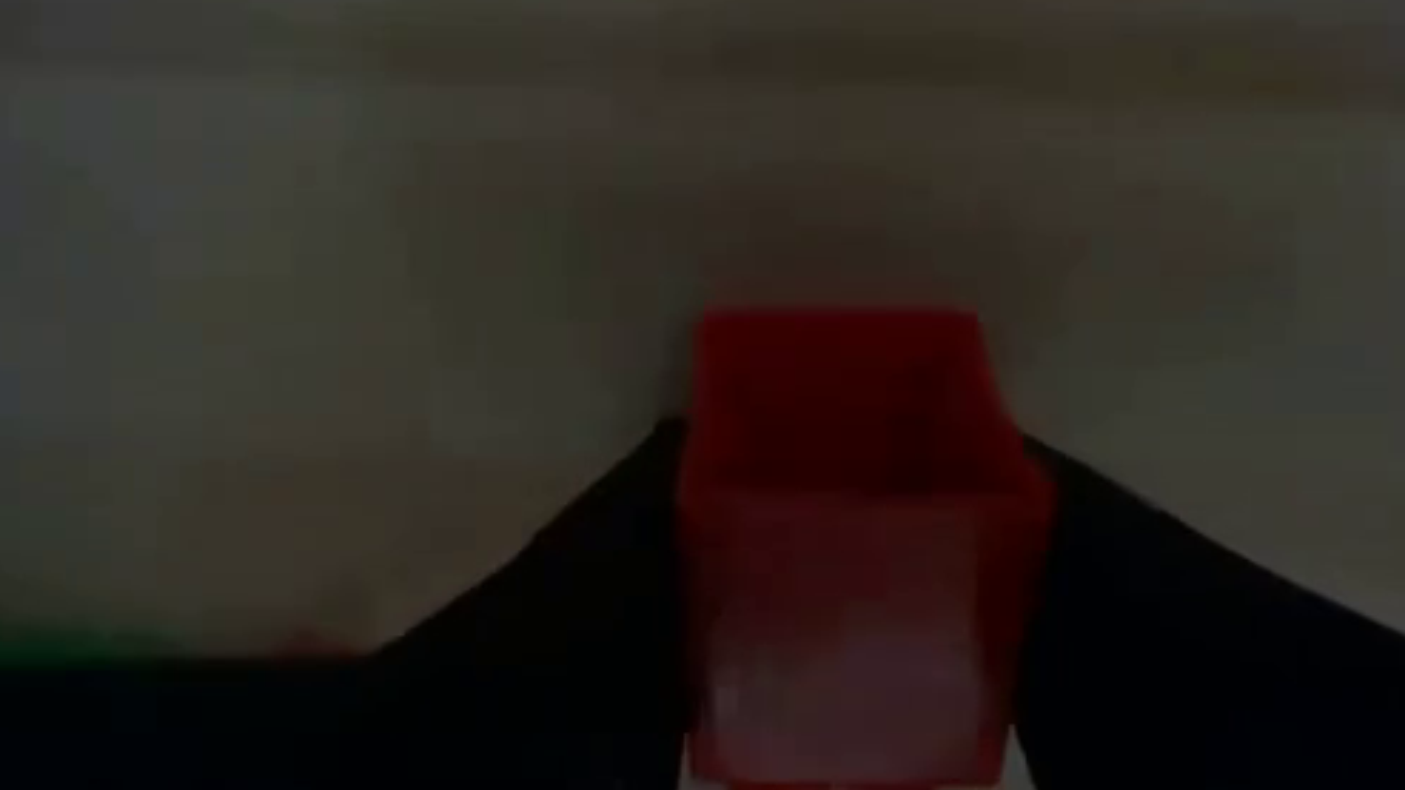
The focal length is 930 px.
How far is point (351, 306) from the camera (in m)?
0.107
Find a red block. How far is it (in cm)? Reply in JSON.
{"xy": [910, 568], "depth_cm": 7.7}
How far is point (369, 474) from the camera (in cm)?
11.7
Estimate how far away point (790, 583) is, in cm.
7.8
